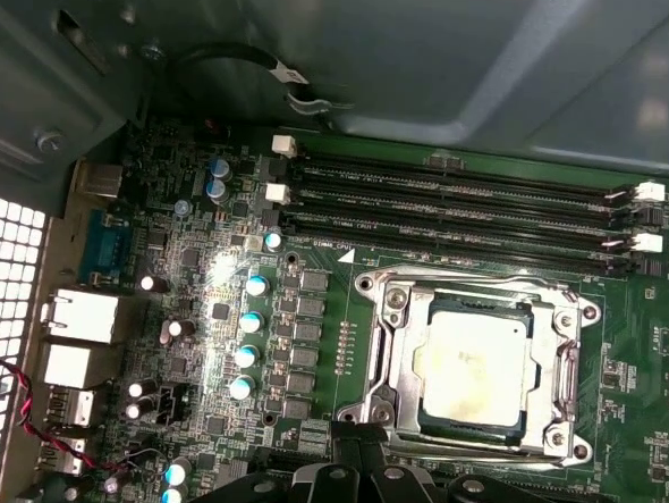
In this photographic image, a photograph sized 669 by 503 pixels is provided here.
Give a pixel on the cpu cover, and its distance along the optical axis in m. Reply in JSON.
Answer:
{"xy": [397, 340], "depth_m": 0.180}

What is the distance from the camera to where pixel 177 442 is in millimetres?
180

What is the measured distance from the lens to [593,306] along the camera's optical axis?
0.188 meters

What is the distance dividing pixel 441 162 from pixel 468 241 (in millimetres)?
36

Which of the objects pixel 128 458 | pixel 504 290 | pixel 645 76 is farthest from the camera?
pixel 504 290

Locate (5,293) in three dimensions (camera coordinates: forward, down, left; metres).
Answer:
(0.138, 0.013, 0.105)

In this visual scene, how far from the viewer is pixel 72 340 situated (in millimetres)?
159

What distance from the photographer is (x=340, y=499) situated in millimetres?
86

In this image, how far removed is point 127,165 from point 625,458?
23.9 cm

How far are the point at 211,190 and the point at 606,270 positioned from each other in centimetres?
16.7

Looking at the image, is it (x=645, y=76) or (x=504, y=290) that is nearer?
(x=645, y=76)

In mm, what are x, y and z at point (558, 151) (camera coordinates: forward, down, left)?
(190, -42, -94)

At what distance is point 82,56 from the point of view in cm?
11.8

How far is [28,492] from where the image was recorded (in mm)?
157

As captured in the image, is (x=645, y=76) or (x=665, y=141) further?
(x=665, y=141)

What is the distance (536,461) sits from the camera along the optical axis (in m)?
0.179

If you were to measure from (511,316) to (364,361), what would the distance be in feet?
0.206

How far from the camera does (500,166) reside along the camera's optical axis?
194mm
